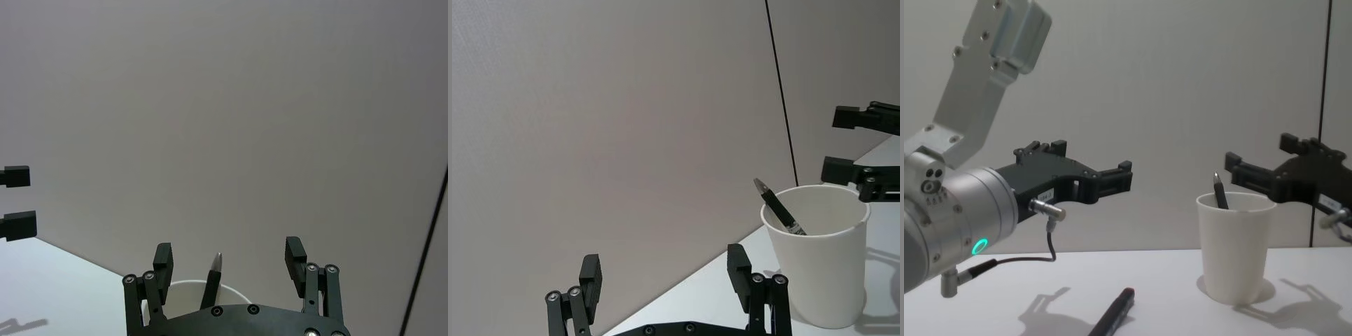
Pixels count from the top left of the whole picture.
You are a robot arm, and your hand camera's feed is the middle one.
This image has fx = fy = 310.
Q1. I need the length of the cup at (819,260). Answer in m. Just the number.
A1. 0.135

